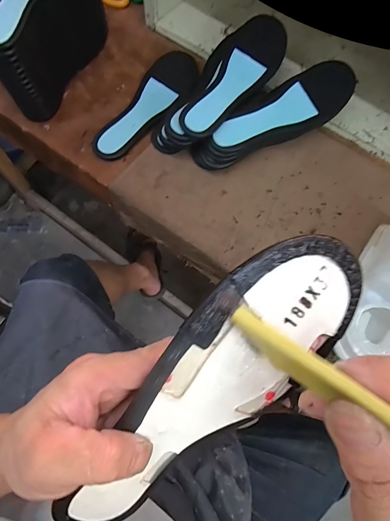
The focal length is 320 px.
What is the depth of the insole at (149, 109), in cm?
50.9
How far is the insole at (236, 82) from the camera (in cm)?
46.1
